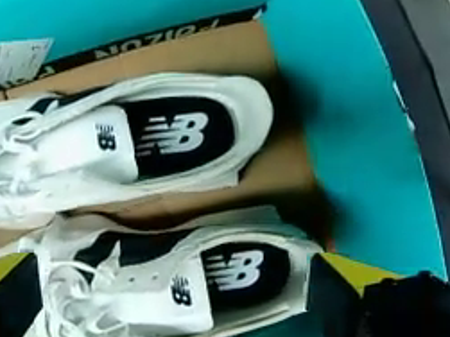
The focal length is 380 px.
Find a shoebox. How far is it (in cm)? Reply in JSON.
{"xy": [262, 6], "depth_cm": 32.2}
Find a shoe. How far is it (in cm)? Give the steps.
Pixel: (18, 162)
Endpoints: (84, 92), (104, 203)
Apparent size = √((104 - 84)² + (203 - 92)²) = 113 px
Physical size ≈ 7.4 cm
Distance = focal length × physical size / apparent size = 380 × 7.4 / 113 = 24.9 cm
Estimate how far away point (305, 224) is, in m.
0.325
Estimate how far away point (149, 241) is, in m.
0.254
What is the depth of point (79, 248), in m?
0.258
